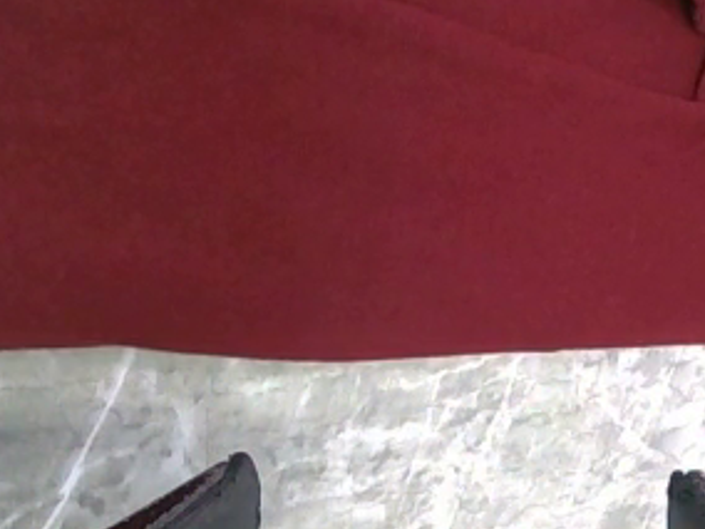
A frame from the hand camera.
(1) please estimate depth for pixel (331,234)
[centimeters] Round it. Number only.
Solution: 30
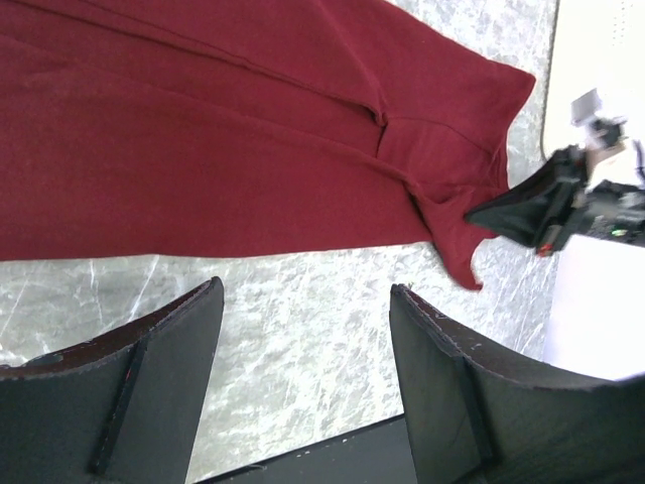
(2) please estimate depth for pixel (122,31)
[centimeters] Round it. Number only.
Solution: 25
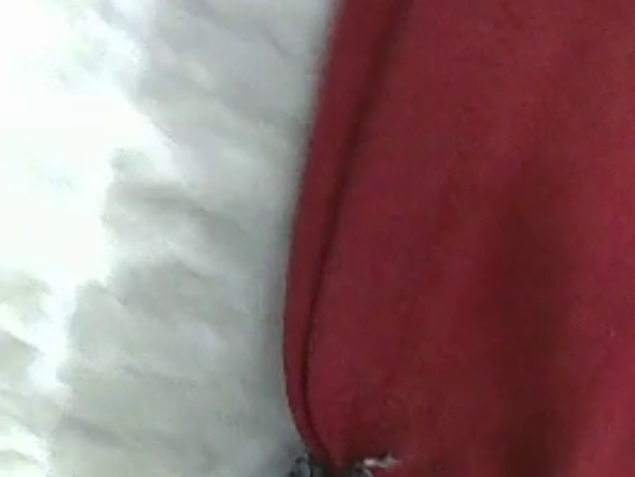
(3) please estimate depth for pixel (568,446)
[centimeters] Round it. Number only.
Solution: 14
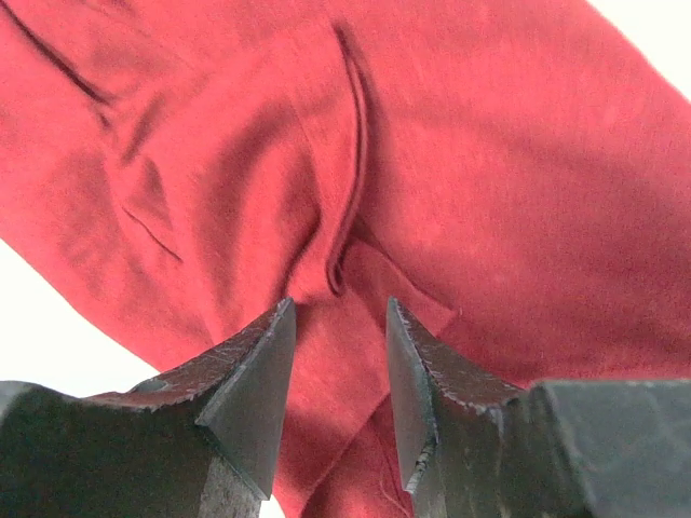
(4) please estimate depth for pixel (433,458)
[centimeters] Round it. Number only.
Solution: 6
